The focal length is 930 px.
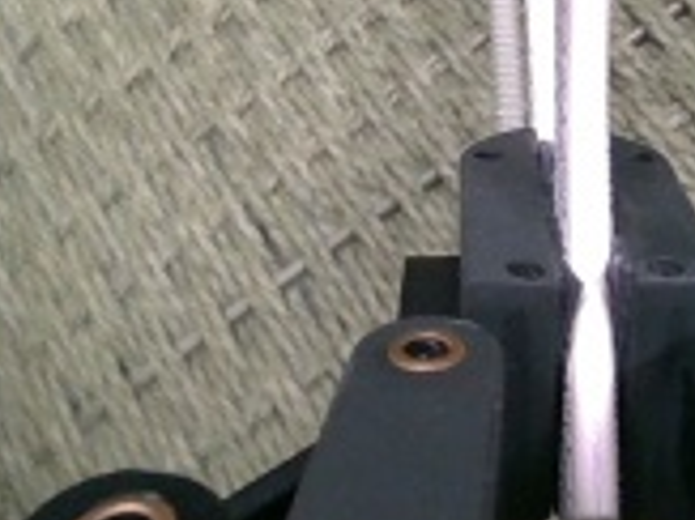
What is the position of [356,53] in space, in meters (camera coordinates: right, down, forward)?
(0.003, -0.053, 0.235)

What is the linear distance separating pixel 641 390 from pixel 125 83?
195mm

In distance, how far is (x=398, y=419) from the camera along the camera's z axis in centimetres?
7.0

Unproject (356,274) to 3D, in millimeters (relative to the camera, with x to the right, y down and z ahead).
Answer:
(3, 3, 218)

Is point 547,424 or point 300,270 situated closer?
point 547,424

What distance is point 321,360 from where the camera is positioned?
213 millimetres

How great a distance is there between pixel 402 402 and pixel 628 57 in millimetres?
168

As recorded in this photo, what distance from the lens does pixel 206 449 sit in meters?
0.214

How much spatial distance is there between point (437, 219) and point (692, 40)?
0.076 meters

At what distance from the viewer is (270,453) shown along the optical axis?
0.688 ft

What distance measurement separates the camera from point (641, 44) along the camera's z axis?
0.713 ft

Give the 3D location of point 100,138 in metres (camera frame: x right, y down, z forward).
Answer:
(-0.061, -0.031, 0.247)

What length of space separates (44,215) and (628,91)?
0.147 metres

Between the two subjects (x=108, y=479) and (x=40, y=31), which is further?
(x=40, y=31)

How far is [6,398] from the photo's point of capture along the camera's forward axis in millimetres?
231

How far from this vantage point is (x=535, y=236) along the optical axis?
9.2 centimetres

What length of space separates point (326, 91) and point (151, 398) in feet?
0.275

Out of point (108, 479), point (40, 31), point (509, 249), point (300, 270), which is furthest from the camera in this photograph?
point (40, 31)

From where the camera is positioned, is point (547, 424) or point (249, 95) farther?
point (249, 95)

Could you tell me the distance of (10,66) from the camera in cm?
26.1

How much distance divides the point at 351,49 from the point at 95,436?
0.110m

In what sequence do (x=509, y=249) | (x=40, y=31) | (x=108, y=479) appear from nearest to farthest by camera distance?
(x=108, y=479) < (x=509, y=249) < (x=40, y=31)

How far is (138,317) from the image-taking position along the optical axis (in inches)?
9.01
